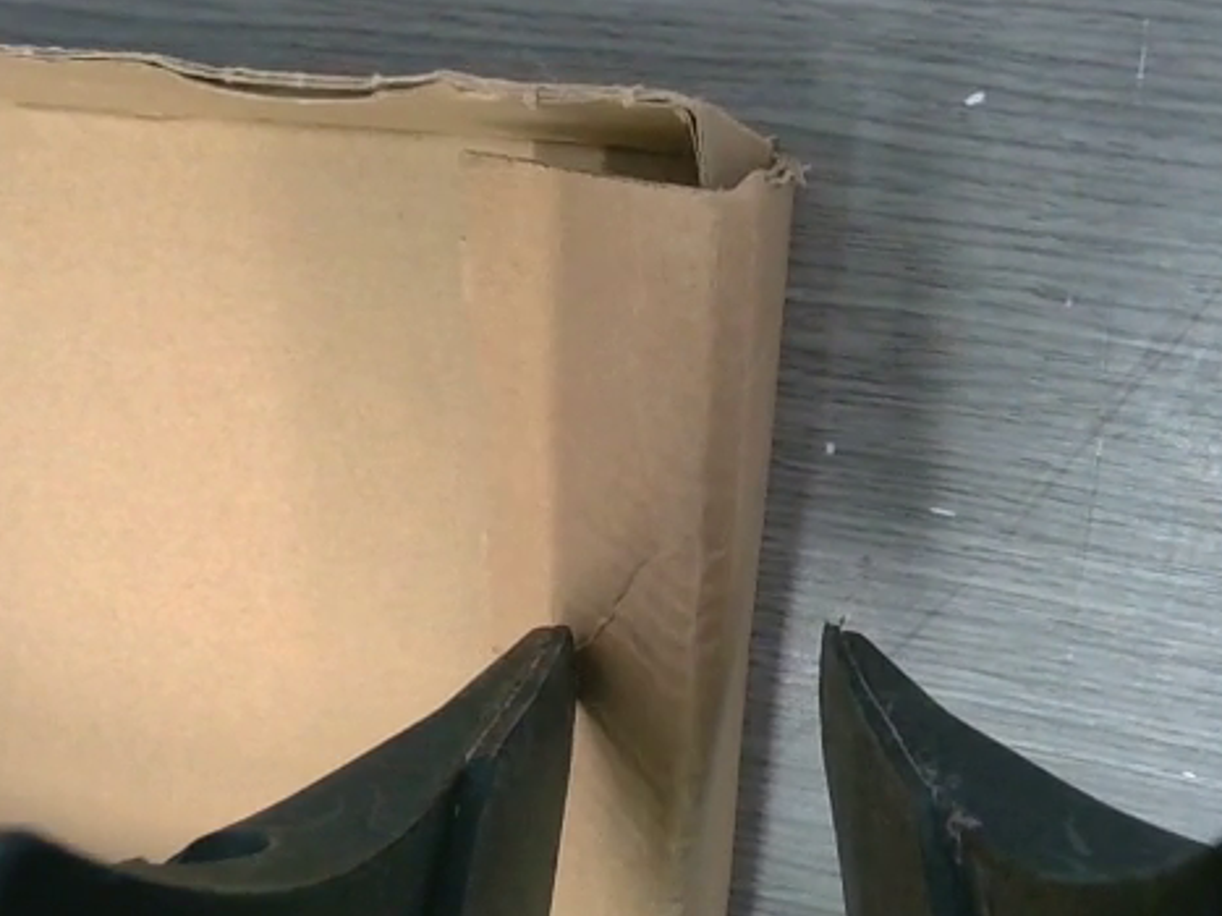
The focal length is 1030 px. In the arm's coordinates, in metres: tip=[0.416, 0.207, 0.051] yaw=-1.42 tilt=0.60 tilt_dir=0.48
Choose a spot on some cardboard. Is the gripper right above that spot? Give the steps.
Cardboard: pixel (294, 388)
Spot straight below the gripper: (687, 642)
Error right in the image ≈ -0.085 m
Error up in the image ≈ 0.027 m
Image right, in the arm's axes = (cos(yaw), sin(yaw)) = (cos(-1.42), sin(-1.42)) = (0.150, -0.989)
Image up, in the arm's axes = (-sin(yaw), cos(yaw)) = (0.989, 0.150)
Move = error right · image right + error up · image up = -0.085 · (0.150, -0.989) + 0.027 · (0.989, 0.150) = (0.014, 0.088) m
New position = tip + move = (0.416, 0.207) + (0.014, 0.088) = (0.430, 0.295) m
Length of the move = √(0.014² + 0.088²) = 0.089 m
Lined up (within 0.02 m)? 0.089 ≥ 0.02, so no
